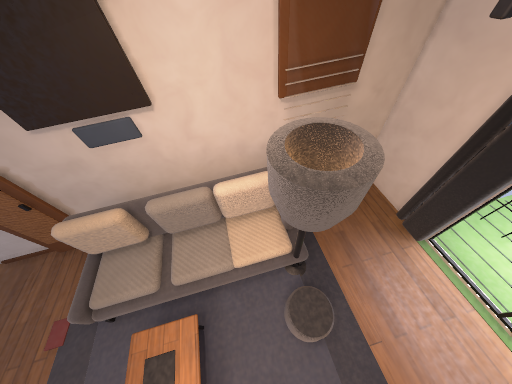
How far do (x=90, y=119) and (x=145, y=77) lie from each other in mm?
650

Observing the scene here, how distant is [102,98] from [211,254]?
172.3 centimetres

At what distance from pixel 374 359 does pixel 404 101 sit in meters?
2.814

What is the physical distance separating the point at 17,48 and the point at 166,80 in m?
0.850

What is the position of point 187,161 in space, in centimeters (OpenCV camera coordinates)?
(-82.9, -36.9, 222.8)

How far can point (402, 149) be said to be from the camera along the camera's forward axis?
7.884 feet

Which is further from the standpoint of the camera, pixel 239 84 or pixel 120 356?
pixel 120 356

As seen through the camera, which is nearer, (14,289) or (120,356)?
(120,356)

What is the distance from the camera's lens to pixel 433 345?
1.804 m

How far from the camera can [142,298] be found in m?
1.934

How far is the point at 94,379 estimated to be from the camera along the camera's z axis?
1857 mm

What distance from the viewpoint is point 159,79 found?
1540 mm

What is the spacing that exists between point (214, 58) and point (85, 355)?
327.0cm

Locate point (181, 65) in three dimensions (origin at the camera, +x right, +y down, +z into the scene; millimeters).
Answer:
(-610, -1035, 1506)

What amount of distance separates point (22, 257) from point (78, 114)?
286.1 cm

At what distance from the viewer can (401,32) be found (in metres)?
1.733

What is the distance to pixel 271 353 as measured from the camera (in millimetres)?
1858

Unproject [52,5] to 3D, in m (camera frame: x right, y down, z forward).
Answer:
(-1.189, -1.090, 1.076)

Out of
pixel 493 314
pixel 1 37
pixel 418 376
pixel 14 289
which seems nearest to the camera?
pixel 1 37

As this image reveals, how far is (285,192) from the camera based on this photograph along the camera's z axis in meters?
0.862

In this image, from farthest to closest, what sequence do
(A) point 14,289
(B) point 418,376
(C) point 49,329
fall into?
(A) point 14,289 > (C) point 49,329 > (B) point 418,376

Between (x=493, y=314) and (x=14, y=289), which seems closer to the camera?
(x=493, y=314)

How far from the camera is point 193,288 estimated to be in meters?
1.967
